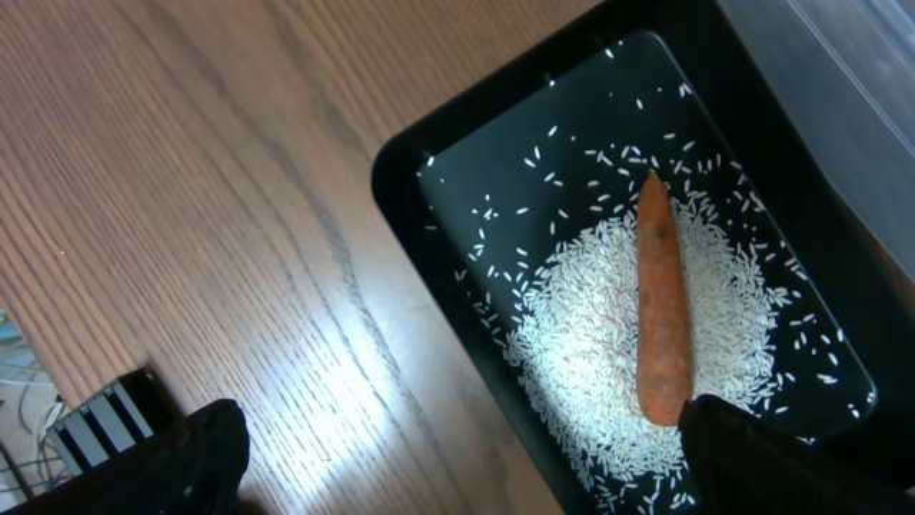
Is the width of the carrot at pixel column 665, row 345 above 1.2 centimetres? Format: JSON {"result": true}
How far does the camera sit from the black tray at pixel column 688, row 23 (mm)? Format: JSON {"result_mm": 233}
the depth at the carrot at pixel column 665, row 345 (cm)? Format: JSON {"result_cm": 23.3}
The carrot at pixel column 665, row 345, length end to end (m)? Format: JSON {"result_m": 0.125}
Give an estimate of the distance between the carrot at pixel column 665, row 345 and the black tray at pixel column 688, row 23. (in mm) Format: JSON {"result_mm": 163}
